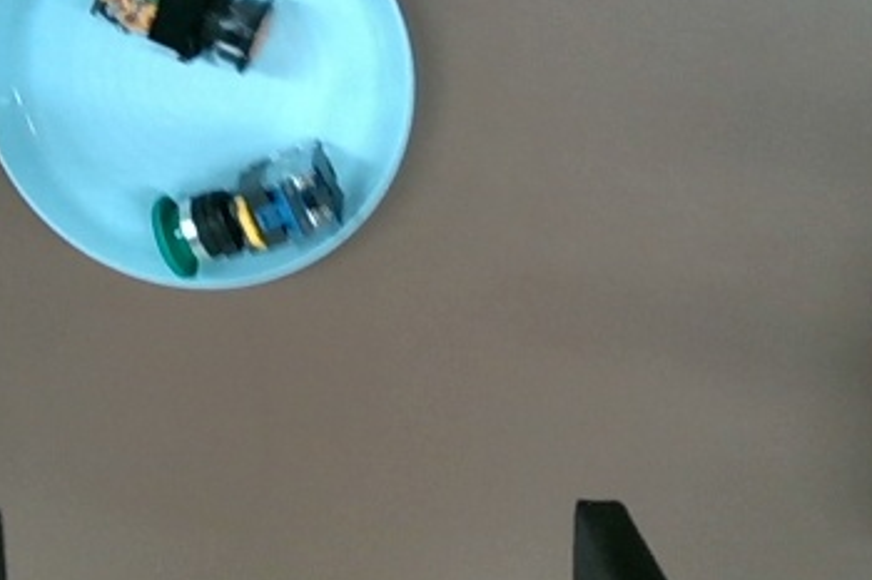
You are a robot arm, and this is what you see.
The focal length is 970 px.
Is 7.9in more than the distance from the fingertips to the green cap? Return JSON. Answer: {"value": false}
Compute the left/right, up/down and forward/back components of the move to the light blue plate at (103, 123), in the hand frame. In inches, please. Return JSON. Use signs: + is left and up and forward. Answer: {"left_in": 4.0, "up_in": 2.1, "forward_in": 10.7}
